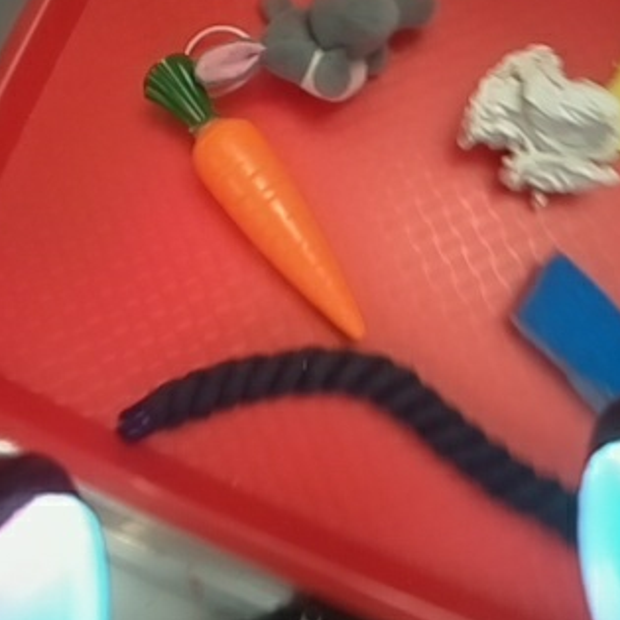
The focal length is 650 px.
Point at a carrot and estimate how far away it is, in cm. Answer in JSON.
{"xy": [241, 168], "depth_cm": 21.7}
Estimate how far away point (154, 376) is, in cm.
21.9
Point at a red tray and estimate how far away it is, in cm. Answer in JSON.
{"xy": [73, 272], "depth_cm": 22.6}
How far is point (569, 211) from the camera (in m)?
0.22
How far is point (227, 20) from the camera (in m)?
0.24
